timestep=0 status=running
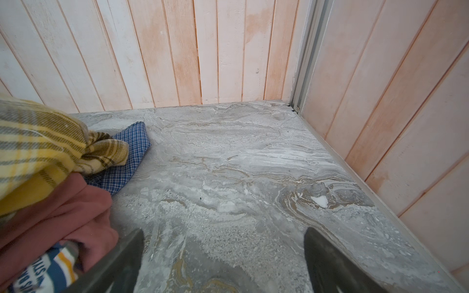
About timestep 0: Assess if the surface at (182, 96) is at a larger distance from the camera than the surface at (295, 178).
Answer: yes
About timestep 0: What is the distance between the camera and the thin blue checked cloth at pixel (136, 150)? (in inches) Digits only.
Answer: 11.3
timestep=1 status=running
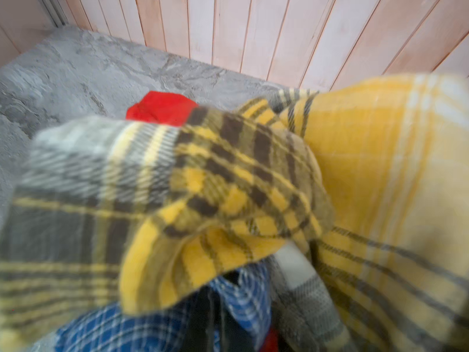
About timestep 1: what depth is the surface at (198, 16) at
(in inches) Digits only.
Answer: 16.7
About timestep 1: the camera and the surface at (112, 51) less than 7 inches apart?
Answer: no
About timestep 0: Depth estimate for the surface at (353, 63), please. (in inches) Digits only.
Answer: 12.4
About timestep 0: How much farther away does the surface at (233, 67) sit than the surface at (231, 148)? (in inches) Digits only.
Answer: 5.0
